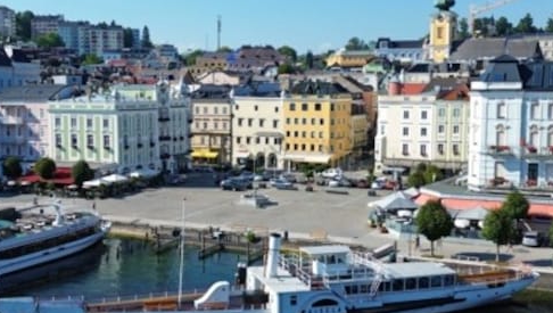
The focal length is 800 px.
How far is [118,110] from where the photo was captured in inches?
2857

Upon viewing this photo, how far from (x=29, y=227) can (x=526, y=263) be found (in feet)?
97.6

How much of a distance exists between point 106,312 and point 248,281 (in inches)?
289

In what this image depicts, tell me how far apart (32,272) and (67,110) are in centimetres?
3024

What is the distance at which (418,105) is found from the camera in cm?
7634

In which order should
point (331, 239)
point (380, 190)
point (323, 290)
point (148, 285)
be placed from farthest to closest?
point (380, 190) → point (331, 239) → point (148, 285) → point (323, 290)

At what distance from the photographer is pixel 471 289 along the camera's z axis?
40.0m

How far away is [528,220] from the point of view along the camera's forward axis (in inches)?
1994

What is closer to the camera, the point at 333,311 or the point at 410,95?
the point at 333,311

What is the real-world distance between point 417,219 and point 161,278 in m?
15.0

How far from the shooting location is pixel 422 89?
7985cm

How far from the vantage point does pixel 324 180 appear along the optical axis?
3014 inches

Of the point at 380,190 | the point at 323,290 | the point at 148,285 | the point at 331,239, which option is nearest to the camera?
the point at 323,290

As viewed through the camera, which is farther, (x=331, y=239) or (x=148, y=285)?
(x=331, y=239)

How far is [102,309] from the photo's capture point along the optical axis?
35.9 metres

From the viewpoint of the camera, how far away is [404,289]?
3885 centimetres

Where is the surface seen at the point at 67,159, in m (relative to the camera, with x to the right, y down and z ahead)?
(-19.64, 0.32, 74.33)

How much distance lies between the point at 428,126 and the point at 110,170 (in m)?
29.8

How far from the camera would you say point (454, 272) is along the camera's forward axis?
40218 mm

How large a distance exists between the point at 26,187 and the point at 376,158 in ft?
110

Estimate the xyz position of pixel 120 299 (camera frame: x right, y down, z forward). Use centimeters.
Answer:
(-753, 691, 3820)

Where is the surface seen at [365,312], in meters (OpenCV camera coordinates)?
(4.13, 7.24, 37.58)

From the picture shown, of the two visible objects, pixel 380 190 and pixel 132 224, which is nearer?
pixel 132 224
